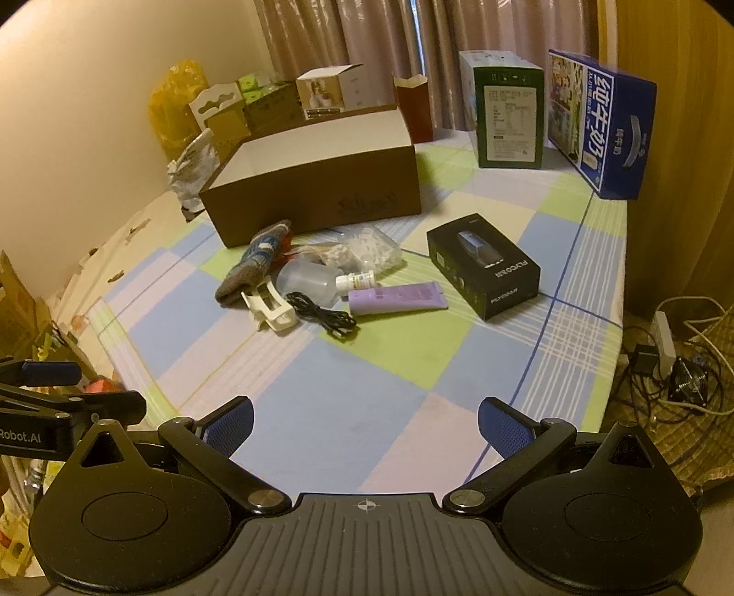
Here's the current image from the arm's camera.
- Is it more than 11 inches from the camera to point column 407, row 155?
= Yes.
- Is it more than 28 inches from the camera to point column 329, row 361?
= No.
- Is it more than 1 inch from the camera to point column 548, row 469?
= Yes.
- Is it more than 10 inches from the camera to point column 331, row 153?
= Yes.
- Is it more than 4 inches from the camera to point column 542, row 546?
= No.
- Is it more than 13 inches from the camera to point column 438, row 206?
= Yes.
